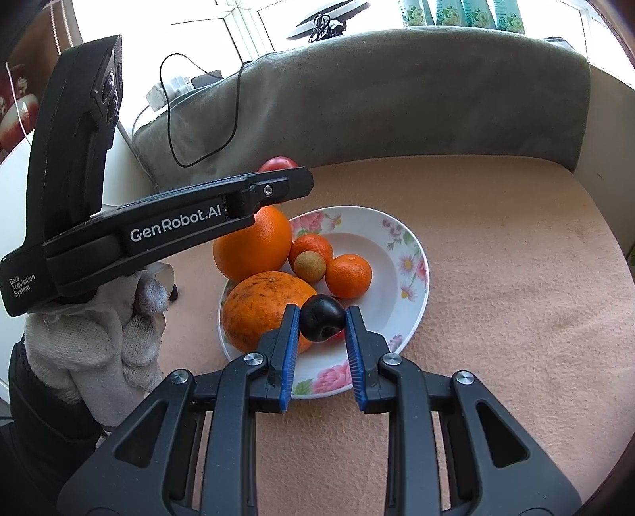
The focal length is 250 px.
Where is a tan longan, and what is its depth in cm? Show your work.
Pixel: (310, 266)
Edges: (296, 258), (324, 274)
Size in pixels = sqrt((324 - 296)^2 + (274 - 258)^2) = 32 px
Real size: about 2.5 cm
Depth = focal length * real size / size in pixels = 250 * 2.5 / 32 = 19.5 cm
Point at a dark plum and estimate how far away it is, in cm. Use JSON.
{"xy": [322, 318], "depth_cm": 11.2}
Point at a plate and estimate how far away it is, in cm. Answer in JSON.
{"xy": [401, 286], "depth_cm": 17.2}
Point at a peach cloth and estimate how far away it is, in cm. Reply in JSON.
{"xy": [496, 278], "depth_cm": 16.3}
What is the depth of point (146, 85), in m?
0.394
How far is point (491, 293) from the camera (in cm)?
15.7
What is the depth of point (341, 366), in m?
0.146
